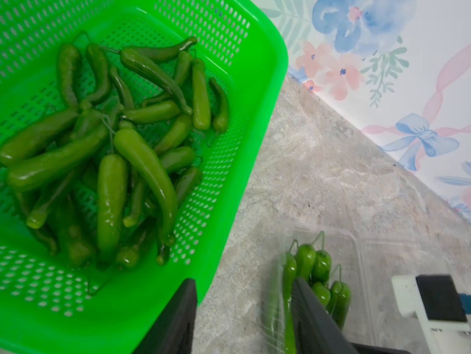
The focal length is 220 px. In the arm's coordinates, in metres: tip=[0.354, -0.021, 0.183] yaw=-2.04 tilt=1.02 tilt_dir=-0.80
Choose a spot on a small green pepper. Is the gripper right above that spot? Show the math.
Small green pepper: at (37, 136)
Where the gripper would land: (168, 283)
Offset right in the picture ≈ -0.128 m
Offset up in the picture ≈ 0.100 m
Picture right, in the arm's axes = (cos(yaw), sin(yaw)) = (cos(-2.04), sin(-2.04)) = (-0.452, -0.892)
Picture up, in the arm's axes = (-sin(yaw), cos(yaw)) = (0.892, -0.452)
Move = offset right × picture right + offset up × picture up = -0.128 × (-0.452, -0.892) + 0.100 × (0.892, -0.452) = (0.147, 0.069) m
Goal = tip + move = (0.354, -0.021) + (0.147, 0.069) = (0.501, 0.048) m
Distance to move = √(0.147² + 0.069²) = 0.162 m
Lined up (within 0.02 m)? 0.162 ≥ 0.02, so no
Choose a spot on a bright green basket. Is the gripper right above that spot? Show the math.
Bright green basket: at (10, 5)
Where the gripper would land: (168, 283)
Offset right in the picture ≈ -0.176 m
Offset up in the picture ≈ 0.202 m
Picture right, in the arm's axes = (cos(yaw), sin(yaw)) = (cos(-2.04), sin(-2.04)) = (-0.452, -0.892)
Picture up, in the arm's axes = (-sin(yaw), cos(yaw)) = (0.892, -0.452)
Move = offset right × picture right + offset up × picture up = -0.176 × (-0.452, -0.892) + 0.202 × (0.892, -0.452) = (0.260, 0.066) m
Goal = tip + move = (0.354, -0.021) + (0.260, 0.066) = (0.614, 0.045) m
Distance to move = √(0.260² + 0.066²) = 0.268 m
Lined up (within 0.02 m)? 0.268 ≥ 0.02, so no
